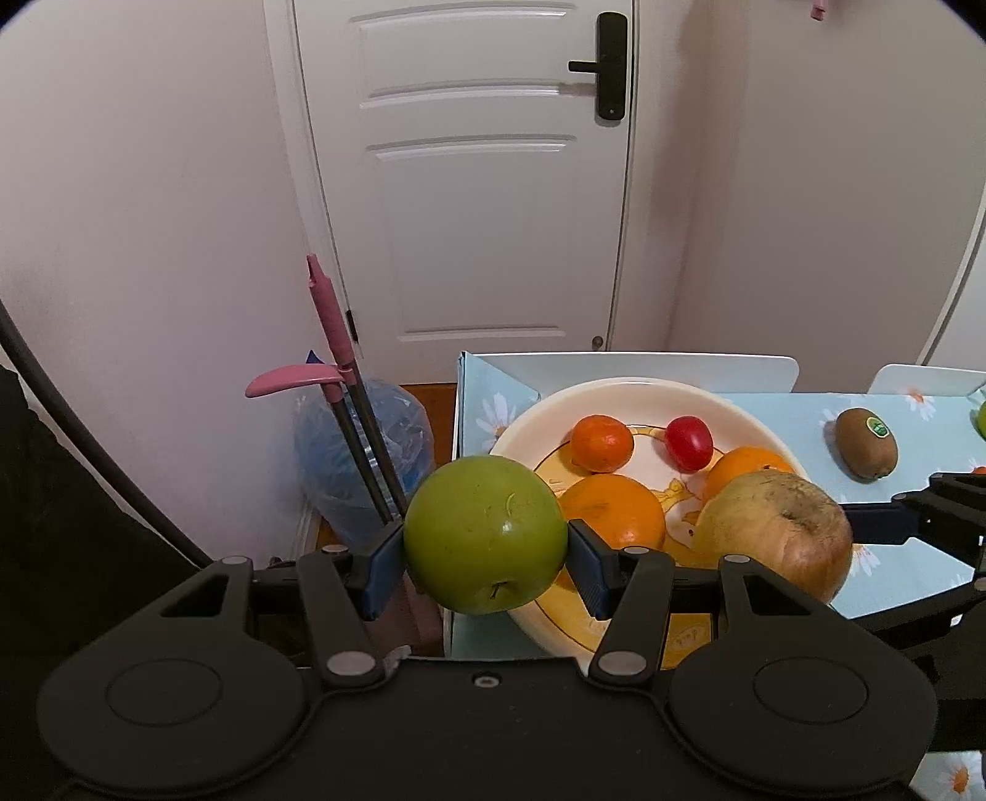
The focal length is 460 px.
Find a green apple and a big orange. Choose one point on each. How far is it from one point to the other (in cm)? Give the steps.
Green apple: at (484, 527), depth ≈ 12.5 cm
Big orange: at (741, 460), depth ≈ 22.4 cm
Offset in the image plane ≈ 13.9 cm
Depth offset = 22.4 - 12.5 = 9.9 cm
Straight-line distance = √(offset in the image plane² + depth offset²) = √(13.9² + 9.9²) = 17.1 cm
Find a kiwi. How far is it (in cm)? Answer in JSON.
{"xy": [867, 446], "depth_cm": 25.2}
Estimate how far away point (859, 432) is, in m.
0.261
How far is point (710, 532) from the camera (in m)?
0.161
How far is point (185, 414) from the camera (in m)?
0.627
